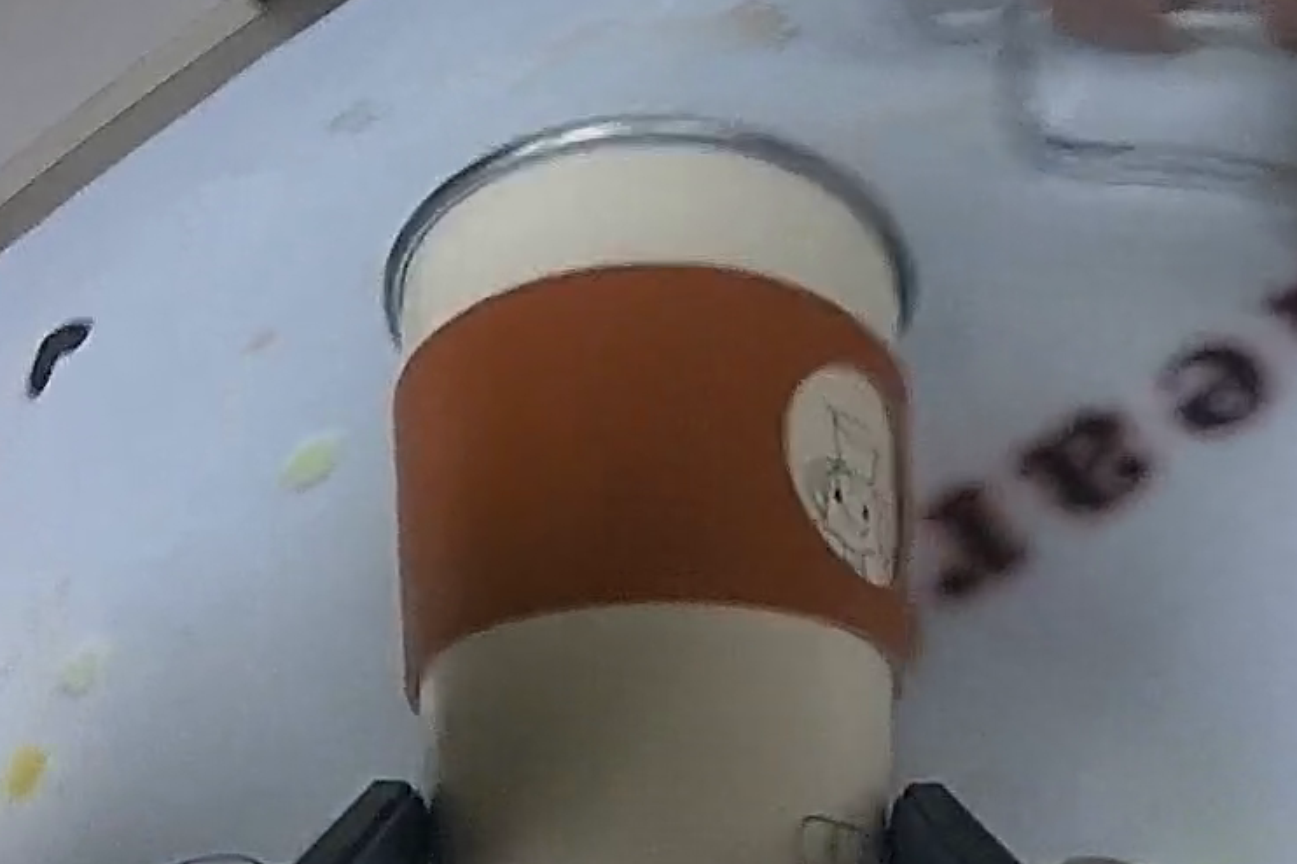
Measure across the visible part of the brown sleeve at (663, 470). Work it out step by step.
Real size ≈ 6.1 cm
Edge pixels: (398, 488), (906, 455)
Apparent size = √((906 − 398)² + (488 − 455)²) = 509 px
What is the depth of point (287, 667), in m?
0.248
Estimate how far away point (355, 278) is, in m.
0.317
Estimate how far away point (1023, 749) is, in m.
0.176
